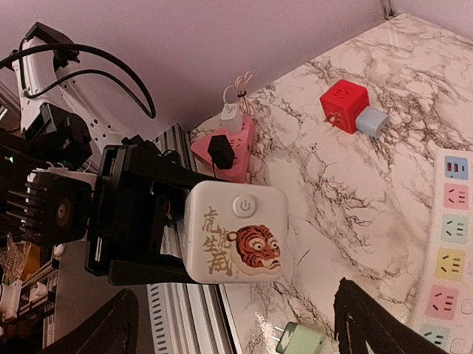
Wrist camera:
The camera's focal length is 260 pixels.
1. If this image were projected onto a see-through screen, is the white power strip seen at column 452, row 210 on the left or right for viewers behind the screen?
left
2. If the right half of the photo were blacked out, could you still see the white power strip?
no
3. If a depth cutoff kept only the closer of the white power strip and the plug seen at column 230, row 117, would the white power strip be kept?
yes
